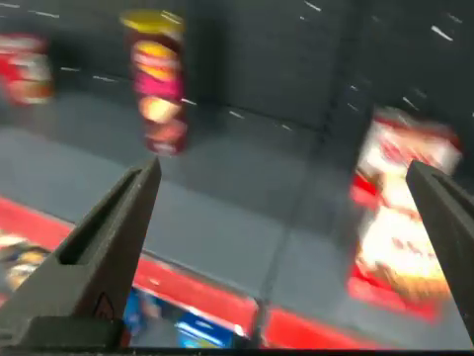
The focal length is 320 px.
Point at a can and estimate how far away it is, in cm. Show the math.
Location: (13, 53)
Opposite edges: (8, 34), (13, 102)
Size in pixels = sqrt((13 - 8)**2 + (102 - 34)**2) = 68 px
True size ~ 11.8 cm
Depth = focal length * true size / size in pixels = 320 * 11.8 / 68 = 55.5 cm
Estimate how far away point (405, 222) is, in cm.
28.2
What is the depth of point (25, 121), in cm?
55.8
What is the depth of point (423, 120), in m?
0.467
